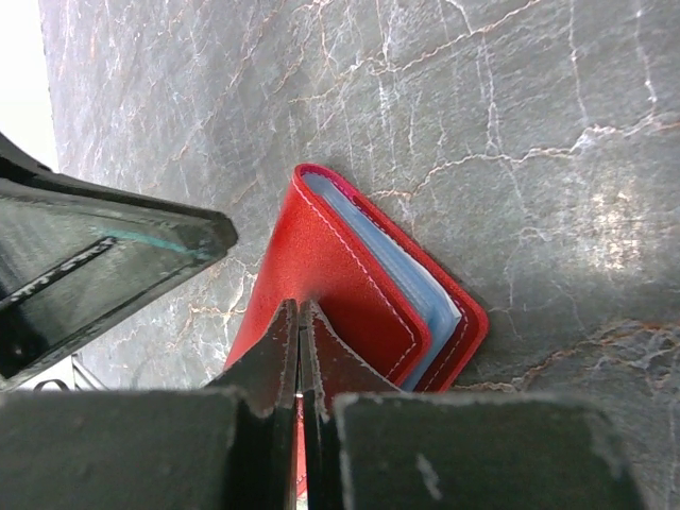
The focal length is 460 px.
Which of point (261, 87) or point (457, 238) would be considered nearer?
point (457, 238)

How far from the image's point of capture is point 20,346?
0.461 ft

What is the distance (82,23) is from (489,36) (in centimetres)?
43.8

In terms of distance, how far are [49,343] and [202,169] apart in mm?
121

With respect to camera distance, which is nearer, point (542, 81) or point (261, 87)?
point (542, 81)

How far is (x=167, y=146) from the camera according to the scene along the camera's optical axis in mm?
273

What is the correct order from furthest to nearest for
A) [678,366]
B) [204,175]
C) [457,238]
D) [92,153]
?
[92,153]
[204,175]
[457,238]
[678,366]

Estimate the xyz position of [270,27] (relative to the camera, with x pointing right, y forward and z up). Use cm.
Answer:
(-2.7, 17.5, 8.8)

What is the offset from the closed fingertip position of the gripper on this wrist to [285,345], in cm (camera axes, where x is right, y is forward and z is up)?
(0.0, -4.7, -0.3)

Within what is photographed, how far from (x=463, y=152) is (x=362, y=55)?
1.89 inches

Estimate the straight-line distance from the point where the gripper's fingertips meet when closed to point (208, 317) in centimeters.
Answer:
12.0

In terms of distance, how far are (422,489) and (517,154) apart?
9.2cm

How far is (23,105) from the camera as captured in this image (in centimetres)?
63.5

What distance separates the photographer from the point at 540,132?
102 mm

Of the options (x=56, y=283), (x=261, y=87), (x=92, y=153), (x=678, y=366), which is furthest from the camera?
(x=92, y=153)

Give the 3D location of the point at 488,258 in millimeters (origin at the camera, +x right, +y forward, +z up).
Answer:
(36, 115, -1)

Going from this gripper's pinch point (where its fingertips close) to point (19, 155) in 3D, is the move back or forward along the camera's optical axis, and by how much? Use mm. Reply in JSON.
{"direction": "forward", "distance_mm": 21}

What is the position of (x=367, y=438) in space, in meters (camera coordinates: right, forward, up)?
(0.002, 0.032, -0.013)

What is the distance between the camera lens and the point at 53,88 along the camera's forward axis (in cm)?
55.5

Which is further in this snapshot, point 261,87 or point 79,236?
point 261,87

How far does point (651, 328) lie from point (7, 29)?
828 mm

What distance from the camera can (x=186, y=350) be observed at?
285 millimetres

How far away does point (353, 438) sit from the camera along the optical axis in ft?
0.107

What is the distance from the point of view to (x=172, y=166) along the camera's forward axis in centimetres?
26.9

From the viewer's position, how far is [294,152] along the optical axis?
17.2cm

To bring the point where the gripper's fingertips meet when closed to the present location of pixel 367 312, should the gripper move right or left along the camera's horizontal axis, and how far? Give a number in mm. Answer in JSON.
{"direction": "right", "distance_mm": 20}

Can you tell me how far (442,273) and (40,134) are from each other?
0.729 m
